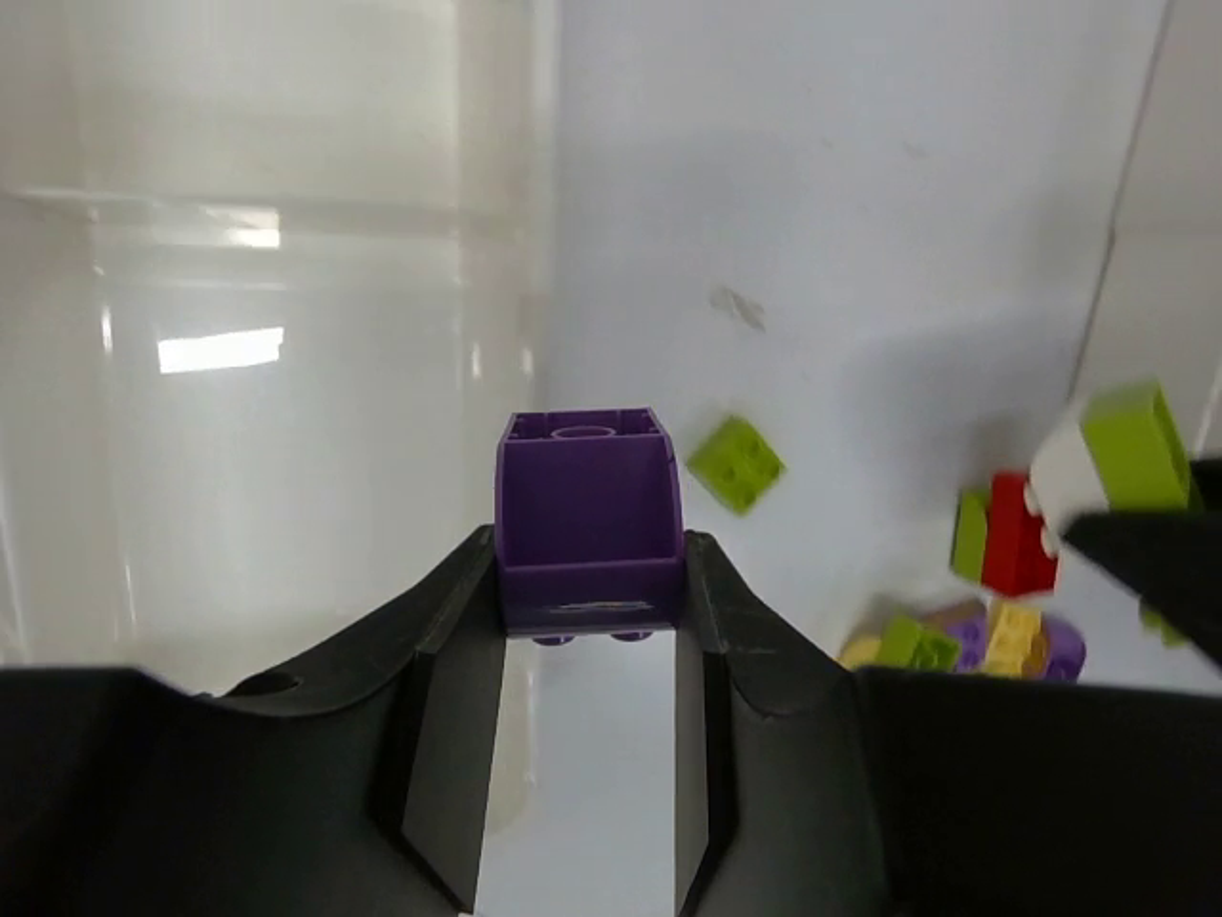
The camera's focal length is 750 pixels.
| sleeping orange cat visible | No |
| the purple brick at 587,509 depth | 0.139 m |
